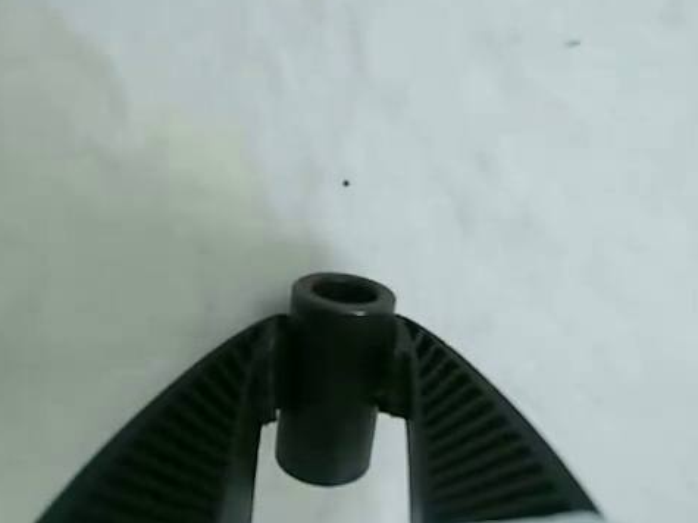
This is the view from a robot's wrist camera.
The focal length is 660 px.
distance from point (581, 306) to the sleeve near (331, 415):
56 mm.
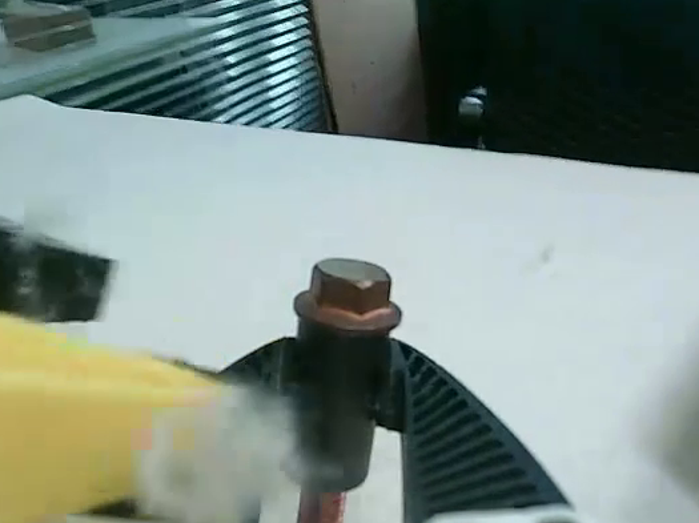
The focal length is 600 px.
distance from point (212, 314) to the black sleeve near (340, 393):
214 mm.
